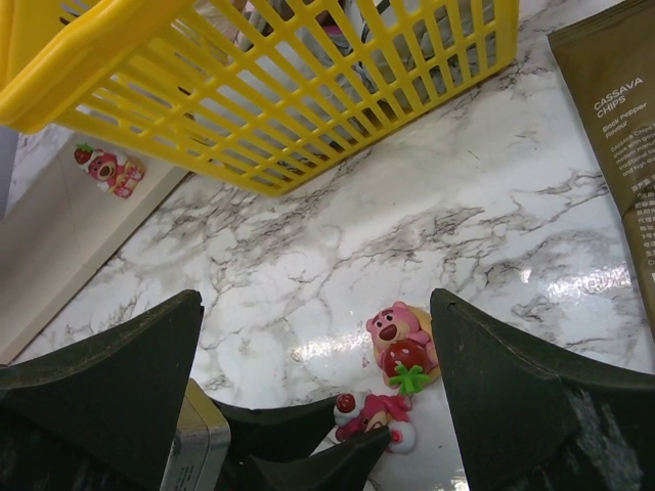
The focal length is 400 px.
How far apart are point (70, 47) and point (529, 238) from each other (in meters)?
0.30

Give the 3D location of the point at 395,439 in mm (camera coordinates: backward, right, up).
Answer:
(-289, 47, -139)

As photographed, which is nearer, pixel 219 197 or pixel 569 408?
pixel 569 408

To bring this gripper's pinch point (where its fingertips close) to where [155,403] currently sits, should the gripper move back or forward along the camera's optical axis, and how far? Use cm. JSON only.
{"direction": "back", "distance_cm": 4.0}

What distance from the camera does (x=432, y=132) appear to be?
35.2 cm

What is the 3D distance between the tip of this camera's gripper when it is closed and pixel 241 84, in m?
0.17

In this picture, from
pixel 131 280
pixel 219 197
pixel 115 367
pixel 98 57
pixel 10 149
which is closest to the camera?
pixel 115 367

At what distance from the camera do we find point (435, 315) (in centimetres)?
14.1

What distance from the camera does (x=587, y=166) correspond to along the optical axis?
0.932ft

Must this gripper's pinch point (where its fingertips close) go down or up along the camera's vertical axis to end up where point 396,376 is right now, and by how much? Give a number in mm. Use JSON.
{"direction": "down", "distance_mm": 64}

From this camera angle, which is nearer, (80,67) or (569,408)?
(569,408)

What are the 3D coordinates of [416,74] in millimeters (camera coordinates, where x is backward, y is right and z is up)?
(-296, 64, 129)

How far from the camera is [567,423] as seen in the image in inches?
2.48

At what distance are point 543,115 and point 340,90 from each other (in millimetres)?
160

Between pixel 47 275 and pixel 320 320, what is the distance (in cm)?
44.6

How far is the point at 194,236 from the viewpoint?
47.0 centimetres

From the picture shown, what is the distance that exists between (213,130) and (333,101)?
0.09 m

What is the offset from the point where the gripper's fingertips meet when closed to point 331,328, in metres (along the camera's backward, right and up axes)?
(-0.205, 0.007, -0.052)

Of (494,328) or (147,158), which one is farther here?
(147,158)

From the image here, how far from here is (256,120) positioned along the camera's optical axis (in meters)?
0.29

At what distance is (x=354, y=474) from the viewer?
0.24m

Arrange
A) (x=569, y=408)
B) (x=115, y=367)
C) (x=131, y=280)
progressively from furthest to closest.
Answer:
(x=131, y=280)
(x=115, y=367)
(x=569, y=408)

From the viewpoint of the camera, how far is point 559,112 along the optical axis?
303 millimetres

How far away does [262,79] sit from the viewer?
257mm

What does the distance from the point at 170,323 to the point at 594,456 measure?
10.7 cm

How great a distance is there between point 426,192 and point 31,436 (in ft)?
1.03

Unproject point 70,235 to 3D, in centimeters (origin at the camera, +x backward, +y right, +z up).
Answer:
(-56.3, -36.9, 1.7)
